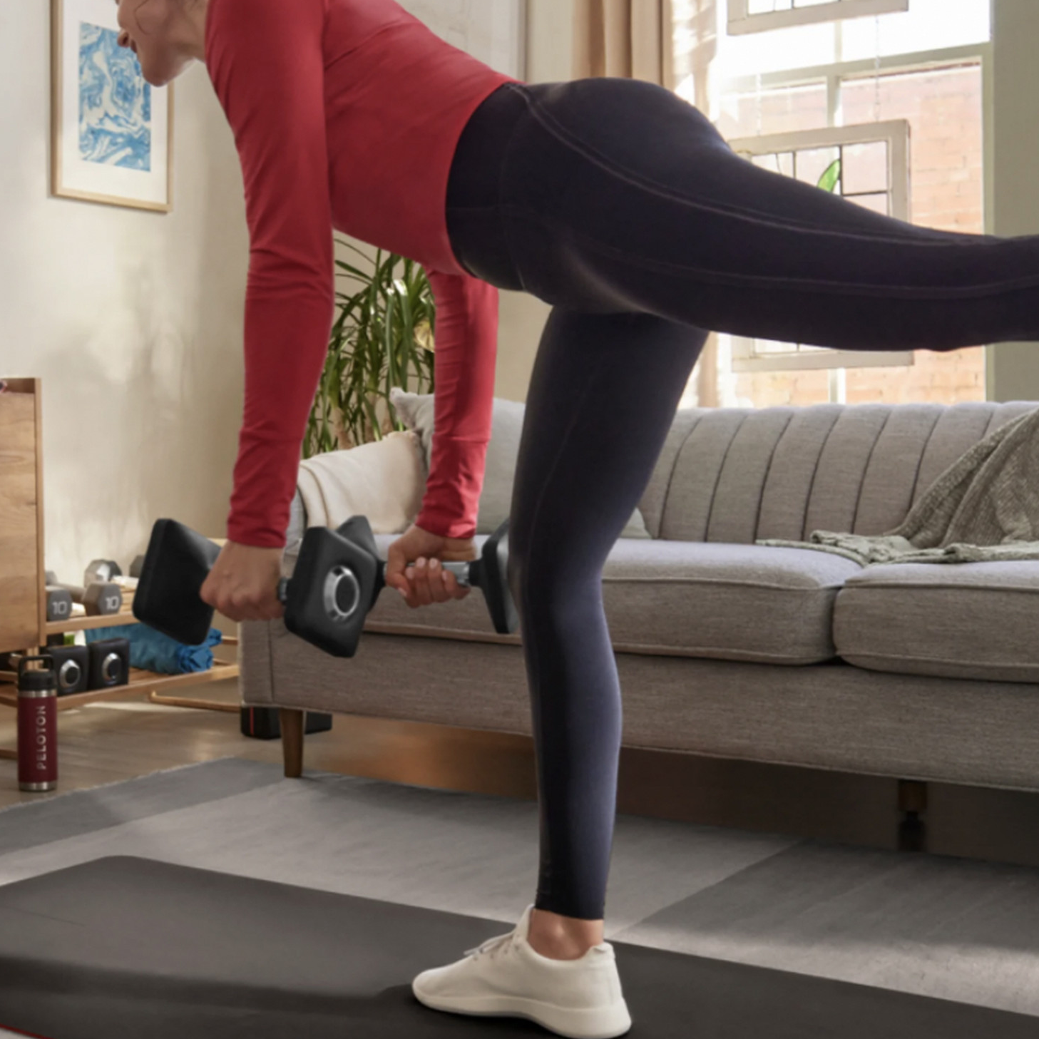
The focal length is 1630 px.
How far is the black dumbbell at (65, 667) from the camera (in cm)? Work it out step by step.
Endpoints: (65, 645), (65, 695)
Real size ≈ 11.4 cm
Size in the image = 695 − 645 = 50 px
Distance from the camera = focal length × real size / size in the image = 1630 × 11.4 / 50 = 371.6 cm
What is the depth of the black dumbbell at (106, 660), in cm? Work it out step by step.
Endpoints: (109, 637), (109, 689)
Real size ≈ 12.0 cm
Size in the image = 689 − 637 = 52 px
Distance from the camera = focal length × real size / size in the image = 1630 × 12.0 / 52 = 376.2 cm
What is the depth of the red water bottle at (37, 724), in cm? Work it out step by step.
Endpoints: (37, 657), (37, 792)
Real size ≈ 26.7 cm
Size in the image = 792 − 657 = 135 px
Distance from the camera = focal length × real size / size in the image = 1630 × 26.7 / 135 = 322.4 cm
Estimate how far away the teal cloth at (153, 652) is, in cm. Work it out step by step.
Endpoints: (85, 640), (213, 652)
Real size ≈ 33.2 cm
Size in the image = √((213 − 85)² + (652 − 640)²) = 129 px
Distance from the camera = focal length × real size / size in the image = 1630 × 33.2 / 129 = 419.5 cm
